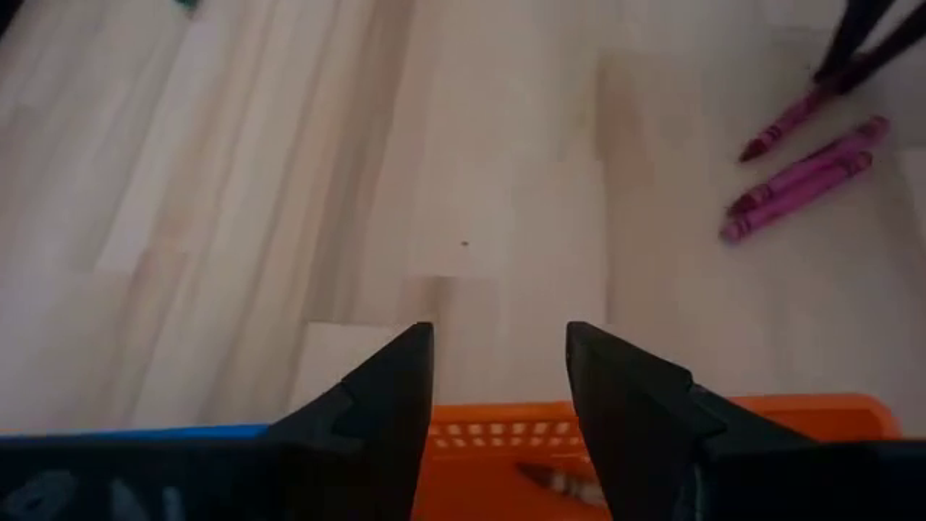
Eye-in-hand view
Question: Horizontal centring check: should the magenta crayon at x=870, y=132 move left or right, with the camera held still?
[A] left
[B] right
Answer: A

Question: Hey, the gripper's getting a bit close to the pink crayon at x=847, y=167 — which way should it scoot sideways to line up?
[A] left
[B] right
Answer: B

